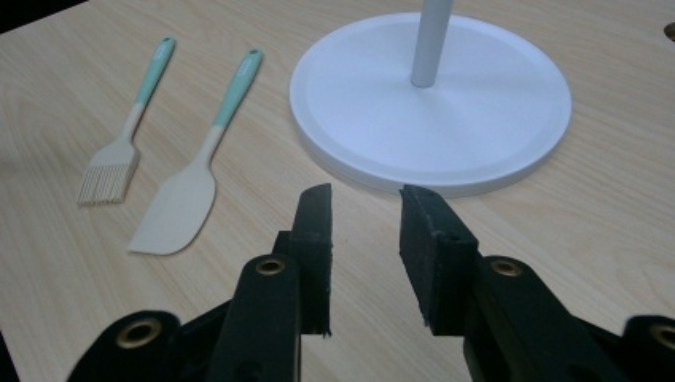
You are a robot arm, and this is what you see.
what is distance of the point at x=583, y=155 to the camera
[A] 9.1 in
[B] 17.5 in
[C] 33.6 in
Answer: A
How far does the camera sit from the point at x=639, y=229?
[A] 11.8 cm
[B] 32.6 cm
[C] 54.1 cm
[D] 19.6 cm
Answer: D
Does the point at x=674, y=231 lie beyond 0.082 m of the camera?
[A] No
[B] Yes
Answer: B
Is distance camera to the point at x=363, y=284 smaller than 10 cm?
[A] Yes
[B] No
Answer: B
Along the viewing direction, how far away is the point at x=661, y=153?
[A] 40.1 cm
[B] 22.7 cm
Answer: B
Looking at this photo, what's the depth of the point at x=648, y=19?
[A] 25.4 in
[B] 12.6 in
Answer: B
